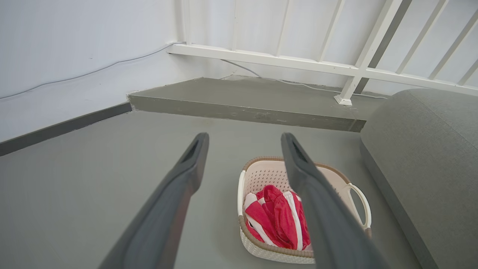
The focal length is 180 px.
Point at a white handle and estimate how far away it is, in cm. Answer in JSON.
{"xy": [243, 173], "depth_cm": 44.1}
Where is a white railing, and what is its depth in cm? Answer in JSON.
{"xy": [357, 71], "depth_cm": 81.9}
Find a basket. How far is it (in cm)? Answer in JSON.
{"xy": [264, 173], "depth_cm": 52.1}
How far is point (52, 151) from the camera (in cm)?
59.7
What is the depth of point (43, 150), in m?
0.59
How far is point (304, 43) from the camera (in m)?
0.96
